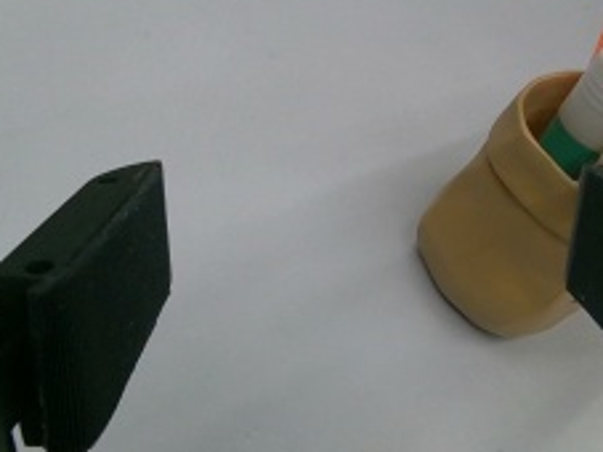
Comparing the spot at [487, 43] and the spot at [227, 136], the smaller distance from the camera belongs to the spot at [227, 136].
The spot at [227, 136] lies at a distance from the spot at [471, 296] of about 12.6 centimetres.
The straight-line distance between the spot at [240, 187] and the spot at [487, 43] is 20.4 centimetres.
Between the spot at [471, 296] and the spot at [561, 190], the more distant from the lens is the spot at [471, 296].
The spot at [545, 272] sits 19.4 centimetres from the camera.
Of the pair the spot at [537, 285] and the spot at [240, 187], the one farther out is the spot at [240, 187].
